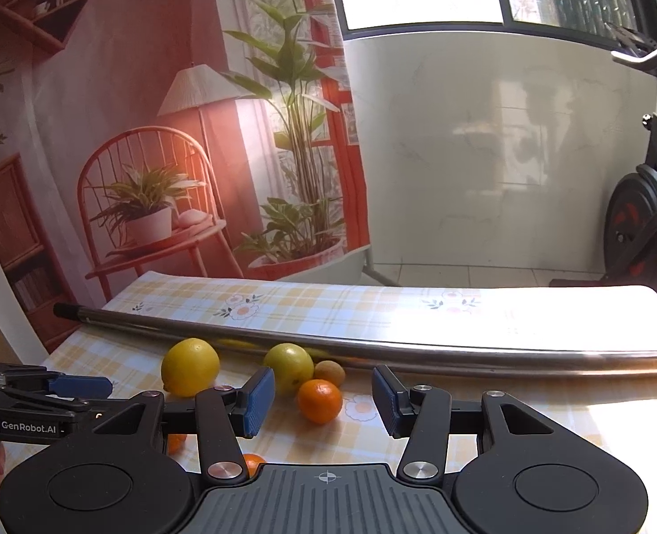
is the spot at pixel [359, 279] behind the spot at pixel [331, 427] depth-wise
Answer yes or no.
Yes.
what depth is the spot at pixel [452, 323] at
Reply in plain English.
I'd estimate 347 mm.
how far away is the spot at pixel [528, 510] from the camera in this shot
Reply in plain English.
I'd say 37 mm.
For this image, determine the depth of the spot at pixel [320, 41]. Reply in plain English.
886 mm from the camera.
Who is nearer to the camera, the spot at pixel [108, 99] or the spot at pixel [359, 249]? Reply in plain English.
That's the spot at pixel [108, 99].
The spot at pixel [320, 41] and the spot at pixel [359, 249]: distance? Reply in plain English.
Approximately 755 mm.
